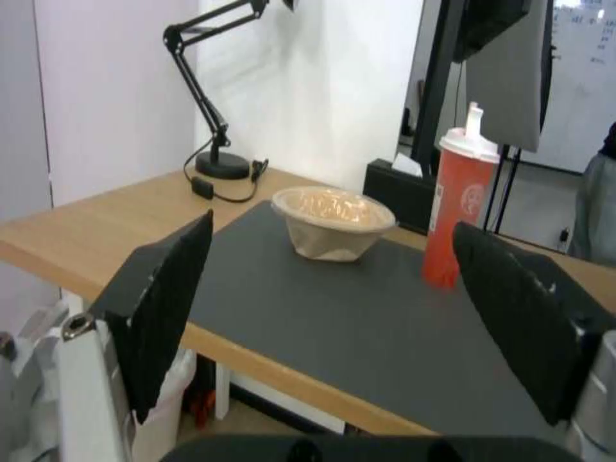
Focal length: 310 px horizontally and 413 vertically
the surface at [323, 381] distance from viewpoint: 309 mm
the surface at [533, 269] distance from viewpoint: 89 mm
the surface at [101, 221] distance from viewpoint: 503 mm
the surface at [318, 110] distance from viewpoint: 938 mm
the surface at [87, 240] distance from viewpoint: 451 mm
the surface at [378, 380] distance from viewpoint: 323 mm
